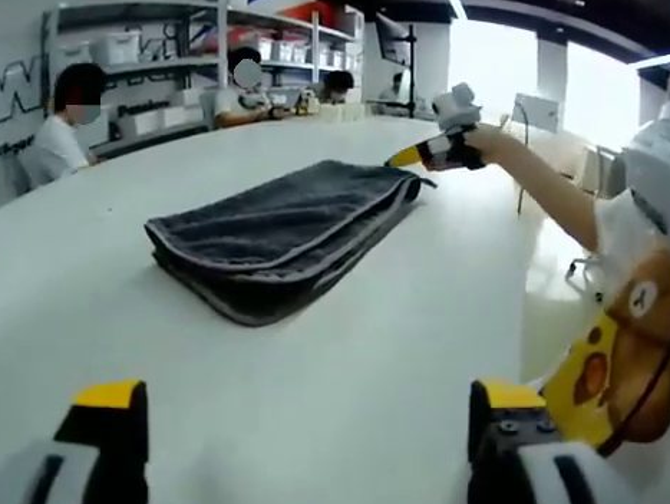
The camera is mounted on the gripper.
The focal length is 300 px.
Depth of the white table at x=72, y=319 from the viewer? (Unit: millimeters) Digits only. 201
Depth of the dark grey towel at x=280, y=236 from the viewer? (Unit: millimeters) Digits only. 280
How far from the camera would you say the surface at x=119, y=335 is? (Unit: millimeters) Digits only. 198
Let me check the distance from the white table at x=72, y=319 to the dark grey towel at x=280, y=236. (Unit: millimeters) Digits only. 228
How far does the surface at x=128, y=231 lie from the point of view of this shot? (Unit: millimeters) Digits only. 355
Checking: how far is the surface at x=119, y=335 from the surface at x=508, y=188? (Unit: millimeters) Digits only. 699
